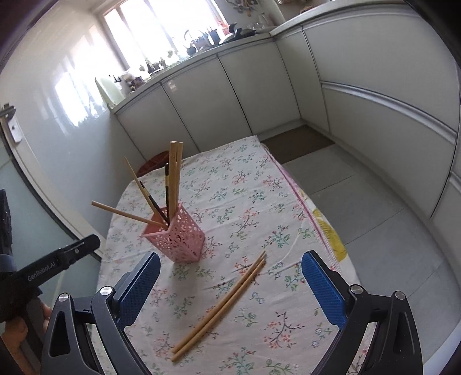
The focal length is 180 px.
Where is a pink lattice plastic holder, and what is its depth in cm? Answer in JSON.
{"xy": [181, 242], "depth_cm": 30.1}
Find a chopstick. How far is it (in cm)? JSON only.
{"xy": [252, 268], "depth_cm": 27.2}
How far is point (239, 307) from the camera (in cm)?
23.3
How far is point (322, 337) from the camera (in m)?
0.152
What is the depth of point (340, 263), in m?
0.210
